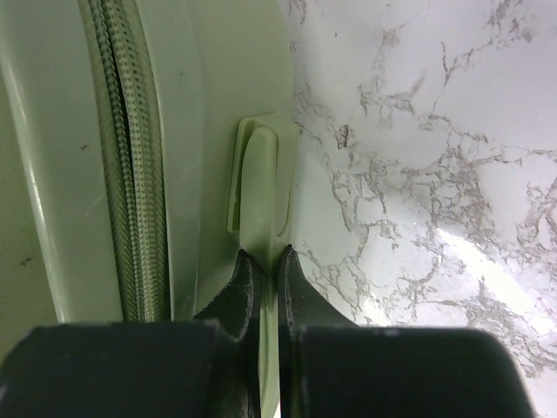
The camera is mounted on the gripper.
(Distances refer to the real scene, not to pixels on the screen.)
1. Please determine how far apart pixel (498,227) and pixel (359,267) are.
0.074 m
2. Camera distance of pixel (204,235)?
0.127 m
3. Depth reading at pixel (498,227)?
0.149 m
4. the depth at pixel (128,204)?
0.100 m
5. What's the distance to pixel (297,117) from the camera position?
0.191 m
6. At what distance from the camera does pixel (359,267) appear?
0.198 m
7. Straight-line distance, pixel (128,204) to pixel (442,48)?
0.137 m
